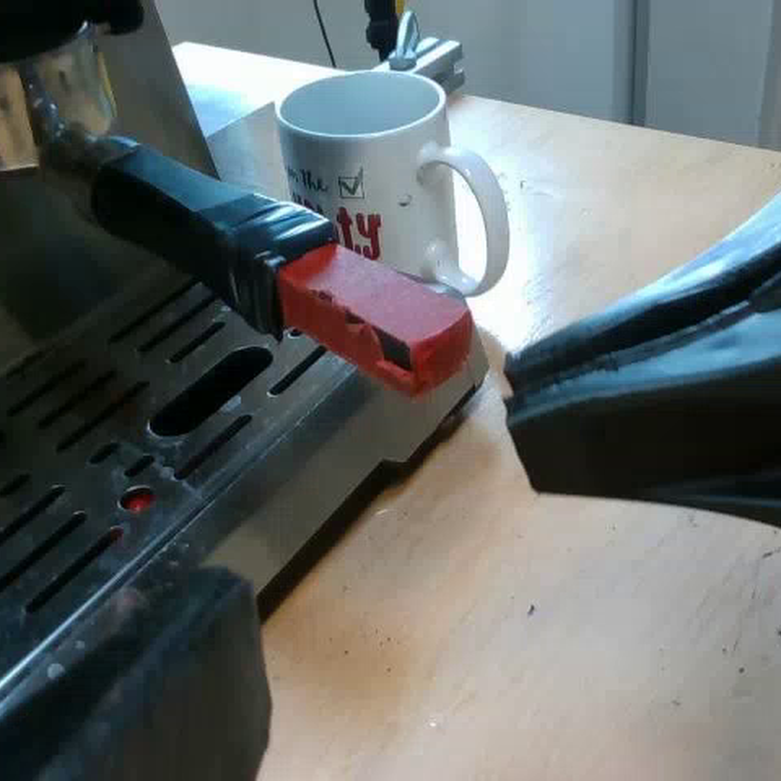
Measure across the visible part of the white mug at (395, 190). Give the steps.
Real size ≈ 12.3 cm
Opposite edges: (327, 78), (456, 289)
Size in the image = √((456 - 327)² + (289 - 78)²) = 247 px
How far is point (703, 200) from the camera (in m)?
0.578
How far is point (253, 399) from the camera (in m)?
0.356
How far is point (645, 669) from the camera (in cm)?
32.6
